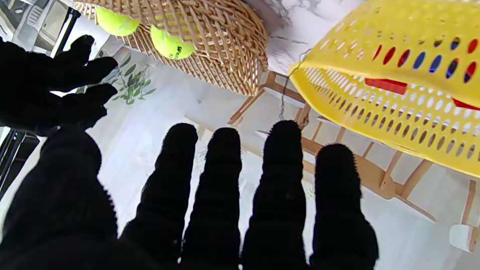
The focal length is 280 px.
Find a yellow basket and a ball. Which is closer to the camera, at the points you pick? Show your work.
Yellow basket: pixel (413, 75), depth ≈ 13.2 cm
Ball: pixel (118, 23), depth ≈ 41.1 cm
Comparison: 13.2 < 41.1
Answer: yellow basket
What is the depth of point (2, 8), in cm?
198.2
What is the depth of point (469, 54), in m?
0.130
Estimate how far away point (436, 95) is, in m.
0.241
